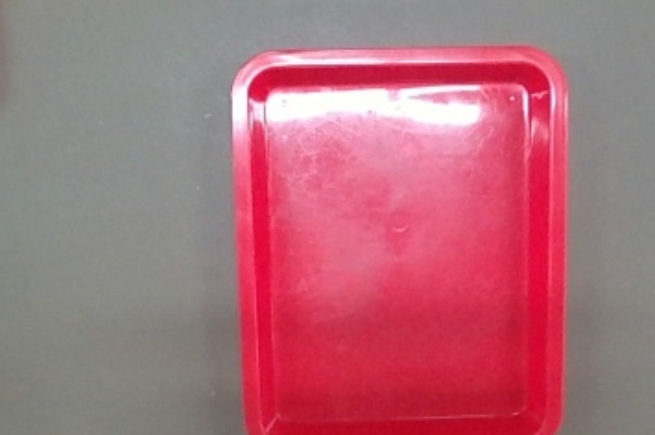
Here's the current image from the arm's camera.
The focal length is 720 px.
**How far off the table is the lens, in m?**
0.601 meters

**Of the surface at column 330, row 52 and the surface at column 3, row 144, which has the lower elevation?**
the surface at column 3, row 144

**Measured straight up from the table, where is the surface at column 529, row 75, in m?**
0.018 meters

